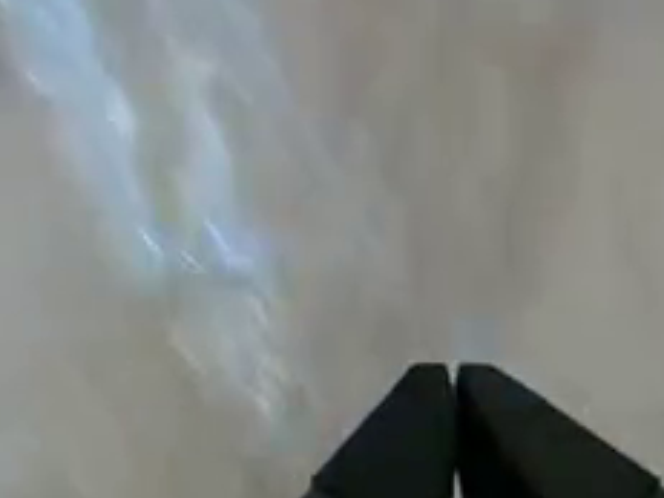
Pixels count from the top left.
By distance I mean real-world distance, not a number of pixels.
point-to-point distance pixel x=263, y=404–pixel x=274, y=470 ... 1.3 centimeters
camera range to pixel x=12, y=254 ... 18.7 centimeters
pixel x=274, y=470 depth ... 18.0 centimeters
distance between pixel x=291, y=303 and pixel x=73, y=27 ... 7.6 centimeters
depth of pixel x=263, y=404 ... 18.3 centimeters
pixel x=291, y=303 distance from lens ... 19.0 centimeters
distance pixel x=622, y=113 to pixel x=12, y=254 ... 13.6 centimeters
